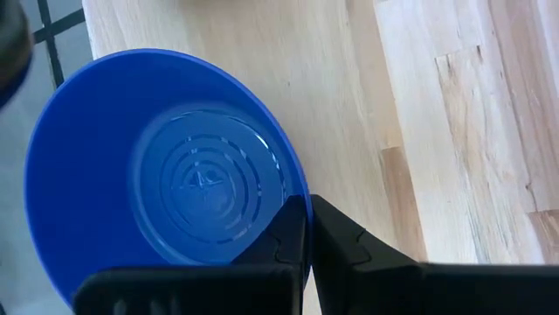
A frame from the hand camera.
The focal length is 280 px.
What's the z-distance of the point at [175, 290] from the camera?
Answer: about 36 millimetres
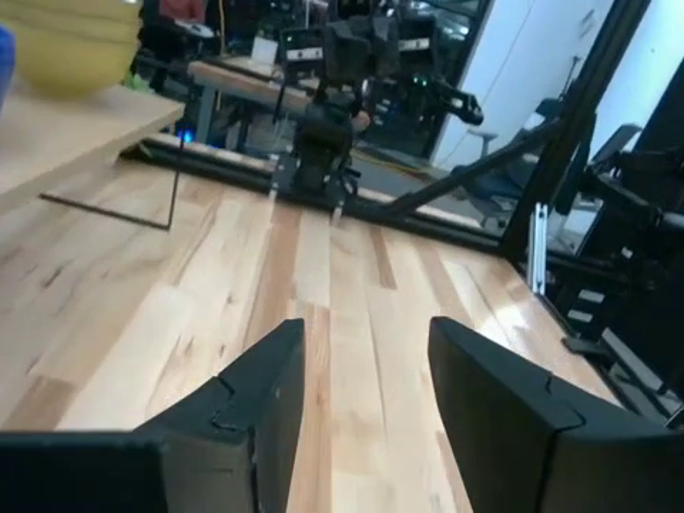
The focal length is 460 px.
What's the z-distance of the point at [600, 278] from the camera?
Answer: about 857 millimetres
